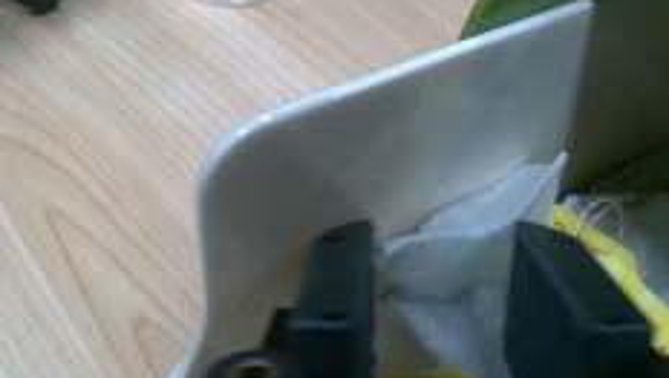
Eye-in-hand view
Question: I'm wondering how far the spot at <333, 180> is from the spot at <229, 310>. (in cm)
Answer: Best guess: 2.3cm.

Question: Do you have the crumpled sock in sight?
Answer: no

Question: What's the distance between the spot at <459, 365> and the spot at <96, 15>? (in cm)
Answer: About 22.3cm.

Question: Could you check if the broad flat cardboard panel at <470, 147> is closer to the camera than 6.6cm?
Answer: I can't find the broad flat cardboard panel in this picture.

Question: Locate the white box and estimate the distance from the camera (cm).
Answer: <376, 163>, 8.7cm

